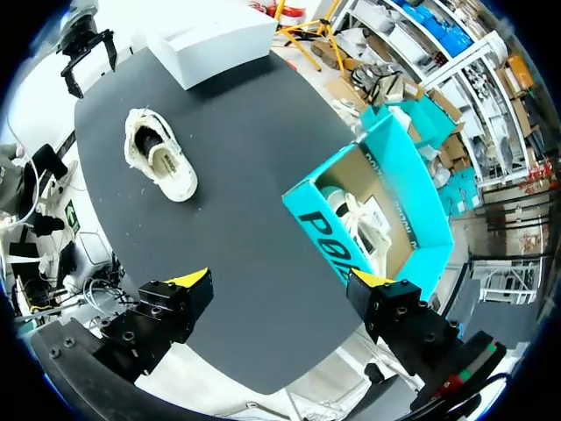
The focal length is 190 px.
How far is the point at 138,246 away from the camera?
0.996 feet

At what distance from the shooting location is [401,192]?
42.9 centimetres

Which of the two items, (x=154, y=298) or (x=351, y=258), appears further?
(x=351, y=258)

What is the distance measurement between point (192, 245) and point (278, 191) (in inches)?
8.36

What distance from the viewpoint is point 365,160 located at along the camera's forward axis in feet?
1.518

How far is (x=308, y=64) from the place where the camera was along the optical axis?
1.423 metres

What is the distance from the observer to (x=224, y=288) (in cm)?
34.3

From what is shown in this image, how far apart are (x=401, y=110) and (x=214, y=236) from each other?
4.750 feet

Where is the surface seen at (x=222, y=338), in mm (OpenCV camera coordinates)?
(-133, 289, 323)

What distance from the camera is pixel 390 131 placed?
0.356 metres

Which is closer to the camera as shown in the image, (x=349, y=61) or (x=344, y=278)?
(x=344, y=278)

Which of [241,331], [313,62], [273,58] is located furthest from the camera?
[313,62]

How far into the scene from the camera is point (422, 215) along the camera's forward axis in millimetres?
404

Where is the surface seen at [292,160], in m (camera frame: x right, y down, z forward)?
(0.023, -0.110, 0.414)

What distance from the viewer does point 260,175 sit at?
391 mm

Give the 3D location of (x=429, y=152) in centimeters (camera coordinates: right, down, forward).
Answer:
(126.5, -48.0, 115.5)

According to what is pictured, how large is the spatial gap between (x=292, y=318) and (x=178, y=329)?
36.7cm

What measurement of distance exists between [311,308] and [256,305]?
0.129m

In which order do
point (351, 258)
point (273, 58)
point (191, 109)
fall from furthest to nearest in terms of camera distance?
point (273, 58)
point (191, 109)
point (351, 258)

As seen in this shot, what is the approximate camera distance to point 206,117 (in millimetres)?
375

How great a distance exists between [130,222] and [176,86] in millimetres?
369

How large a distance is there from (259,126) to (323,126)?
168mm

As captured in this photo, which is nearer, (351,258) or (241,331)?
(351,258)
